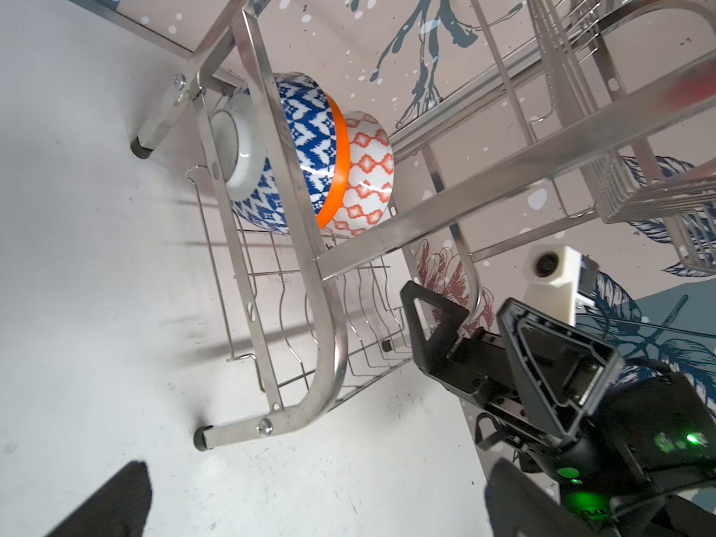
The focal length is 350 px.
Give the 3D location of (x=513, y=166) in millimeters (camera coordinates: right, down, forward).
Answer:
(53, -33, 130)

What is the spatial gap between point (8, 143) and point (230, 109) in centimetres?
14.3

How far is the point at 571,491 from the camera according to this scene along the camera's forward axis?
12.17 inches

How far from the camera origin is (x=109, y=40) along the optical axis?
287 millimetres

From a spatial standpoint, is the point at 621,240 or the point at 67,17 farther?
the point at 621,240

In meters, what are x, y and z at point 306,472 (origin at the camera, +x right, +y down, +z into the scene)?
(-0.049, 0.178, 0.316)

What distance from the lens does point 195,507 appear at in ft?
0.73

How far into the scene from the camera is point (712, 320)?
56.9 centimetres

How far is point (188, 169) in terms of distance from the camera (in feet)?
1.03

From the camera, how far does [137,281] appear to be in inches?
9.43

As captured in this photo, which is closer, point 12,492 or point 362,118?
point 12,492

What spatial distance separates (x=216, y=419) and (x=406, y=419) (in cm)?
30.9

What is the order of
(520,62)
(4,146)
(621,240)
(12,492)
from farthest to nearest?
(520,62)
(621,240)
(4,146)
(12,492)

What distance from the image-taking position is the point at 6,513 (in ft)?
0.49

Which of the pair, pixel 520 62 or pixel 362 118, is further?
pixel 520 62

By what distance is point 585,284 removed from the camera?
307 mm

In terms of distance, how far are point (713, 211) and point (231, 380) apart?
685mm

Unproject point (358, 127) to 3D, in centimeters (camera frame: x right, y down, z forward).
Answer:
(-0.2, -11.4, 30.8)

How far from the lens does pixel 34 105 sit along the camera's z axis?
218 mm

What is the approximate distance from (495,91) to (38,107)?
0.70 m

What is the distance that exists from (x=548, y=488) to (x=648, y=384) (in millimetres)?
214

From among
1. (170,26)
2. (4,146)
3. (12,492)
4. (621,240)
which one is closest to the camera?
(12,492)

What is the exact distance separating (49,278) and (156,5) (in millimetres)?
303
